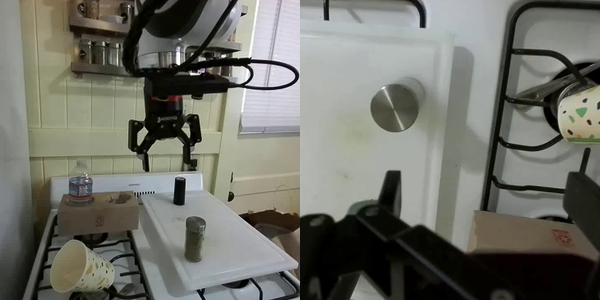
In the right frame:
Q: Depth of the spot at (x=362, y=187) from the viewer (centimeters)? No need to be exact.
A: About 41 cm.
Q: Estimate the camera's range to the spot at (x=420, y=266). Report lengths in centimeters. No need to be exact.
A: Around 8 cm.
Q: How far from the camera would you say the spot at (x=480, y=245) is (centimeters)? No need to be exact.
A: Its depth is about 35 cm.
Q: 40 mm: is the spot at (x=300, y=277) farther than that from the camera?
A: Yes.
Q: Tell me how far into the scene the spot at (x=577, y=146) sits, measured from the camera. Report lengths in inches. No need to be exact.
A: It's about 18 in away.
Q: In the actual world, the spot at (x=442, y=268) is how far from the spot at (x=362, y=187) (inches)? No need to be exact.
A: That's roughly 14 in.
